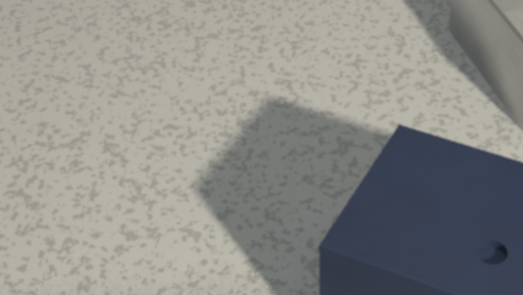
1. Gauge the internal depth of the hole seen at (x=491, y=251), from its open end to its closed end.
around 3mm
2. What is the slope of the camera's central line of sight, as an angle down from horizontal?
around 42°
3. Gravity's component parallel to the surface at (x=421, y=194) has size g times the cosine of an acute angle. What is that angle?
around 90°
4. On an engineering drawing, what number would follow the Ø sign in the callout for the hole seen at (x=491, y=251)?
around 11mm
